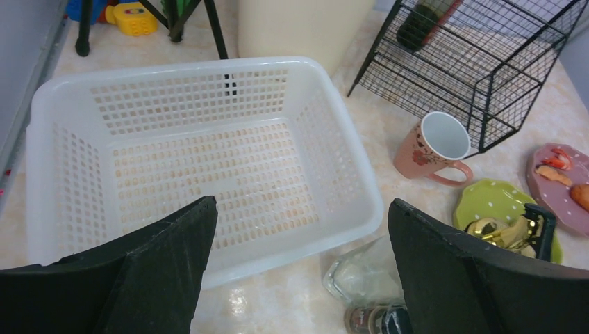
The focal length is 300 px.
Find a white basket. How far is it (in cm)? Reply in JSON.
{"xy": [152, 137], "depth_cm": 42.7}
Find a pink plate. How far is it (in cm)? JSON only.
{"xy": [549, 191], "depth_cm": 56.1}
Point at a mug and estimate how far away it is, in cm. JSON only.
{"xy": [432, 154], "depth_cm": 42.1}
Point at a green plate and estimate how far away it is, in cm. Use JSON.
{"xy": [492, 198], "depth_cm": 52.4}
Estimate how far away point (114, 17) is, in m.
0.476
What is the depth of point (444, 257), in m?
0.090
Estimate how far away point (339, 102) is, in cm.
40.6
